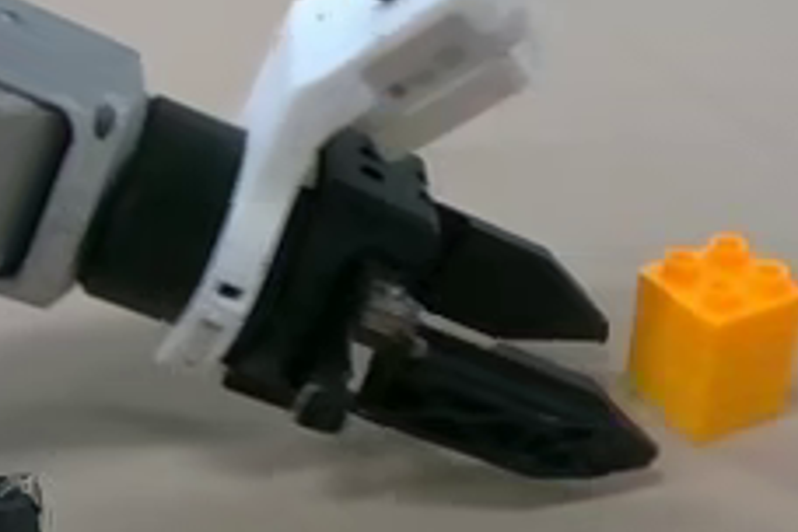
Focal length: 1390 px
Prompt: Is the 5 cm finger gap too small to fit the yellow-orange cube near 715,309? (yes/no)
Response: no

Prompt: Identify the direction, left or right, in which the yellow-orange cube near 715,309 must move to be horizontally centred in the picture.
Response: left

